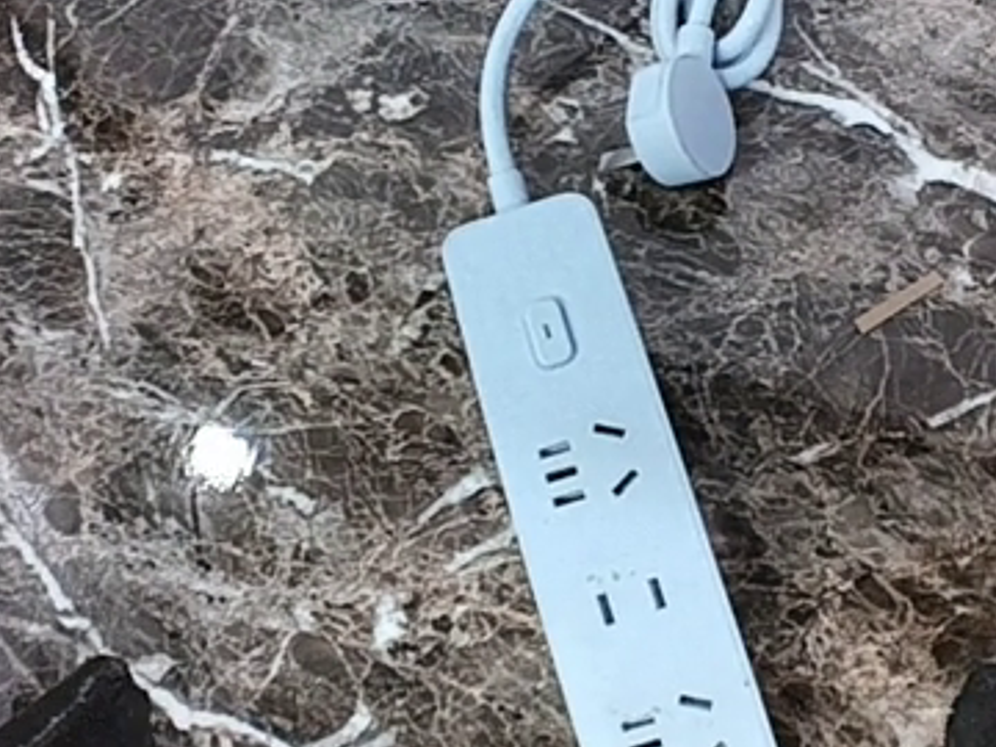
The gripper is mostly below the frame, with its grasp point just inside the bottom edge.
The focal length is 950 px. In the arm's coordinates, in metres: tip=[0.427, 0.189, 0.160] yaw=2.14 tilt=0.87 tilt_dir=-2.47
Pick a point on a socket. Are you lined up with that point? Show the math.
Socket: at (665, 704)
Where the gripper would land if it went straight down: (615, 686)
Gap right in the image ≈ 0.011 m
Gap up in the image ≈ -0.005 m
Image right, in the arm's axes = (cos(yaw), sin(yaw)) = (cos(2.14), sin(2.14)) = (-0.539, 0.842)
Image up, in the arm's axes = (-sin(yaw), cos(yaw)) = (-0.842, -0.539)
Move = gap right × image right + gap up × image up = 0.011 × (-0.539, 0.842) + (-0.005) × (-0.842, -0.539) = (-0.002, 0.012) m
Goal = tip + move = (0.427, 0.189) + (-0.002, 0.012) = (0.425, 0.201) m
Length of the move = √((-0.002)² + 0.012²) = 0.012 m
Lined up (within 0.02 m)? 0.012 < 0.02, so yes
